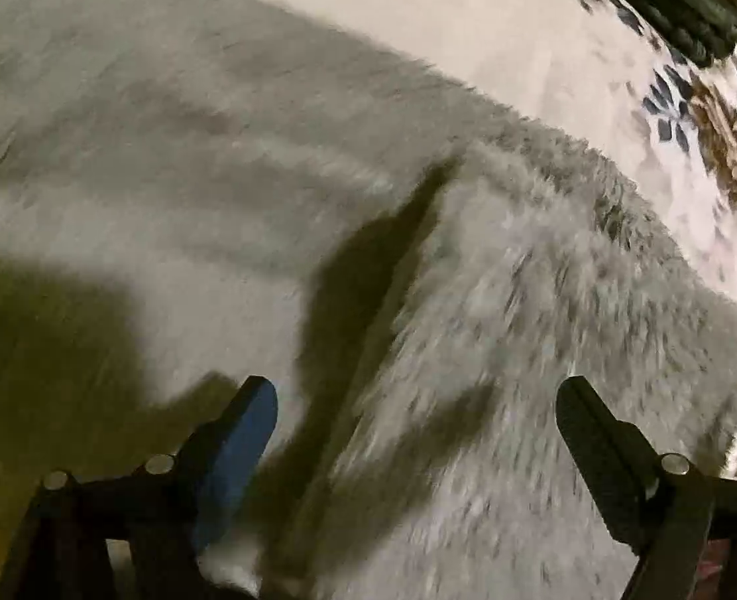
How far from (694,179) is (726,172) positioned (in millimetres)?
85

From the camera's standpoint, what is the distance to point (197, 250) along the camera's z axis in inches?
5.24

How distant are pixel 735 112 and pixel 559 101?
1.085ft

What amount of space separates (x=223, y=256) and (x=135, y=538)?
0.101 m

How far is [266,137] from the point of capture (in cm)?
13.6

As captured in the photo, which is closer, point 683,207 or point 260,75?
point 260,75

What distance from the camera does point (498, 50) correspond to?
19.1 cm

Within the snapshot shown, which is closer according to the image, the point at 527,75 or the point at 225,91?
the point at 225,91

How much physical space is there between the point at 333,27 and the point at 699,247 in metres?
0.318

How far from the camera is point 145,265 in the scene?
12.8 centimetres

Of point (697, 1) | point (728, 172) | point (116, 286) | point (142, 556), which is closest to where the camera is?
point (142, 556)

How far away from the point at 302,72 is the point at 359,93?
26 mm

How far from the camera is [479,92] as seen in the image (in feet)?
0.619

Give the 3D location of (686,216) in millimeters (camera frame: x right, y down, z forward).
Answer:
(251, -63, 244)

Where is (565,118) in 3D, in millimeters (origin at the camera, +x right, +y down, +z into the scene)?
(118, -110, 207)

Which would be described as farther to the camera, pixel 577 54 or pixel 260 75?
pixel 577 54

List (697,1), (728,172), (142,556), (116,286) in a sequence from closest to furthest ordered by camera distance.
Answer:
(142,556) < (116,286) < (697,1) < (728,172)

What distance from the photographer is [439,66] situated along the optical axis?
180mm

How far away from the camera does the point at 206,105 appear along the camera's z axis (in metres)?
0.130

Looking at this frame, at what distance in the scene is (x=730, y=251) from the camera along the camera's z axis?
0.267 m

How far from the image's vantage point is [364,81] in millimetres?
154

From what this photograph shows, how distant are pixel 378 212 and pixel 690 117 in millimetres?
328

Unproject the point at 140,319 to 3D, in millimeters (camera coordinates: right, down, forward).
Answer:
(-81, 8, 127)
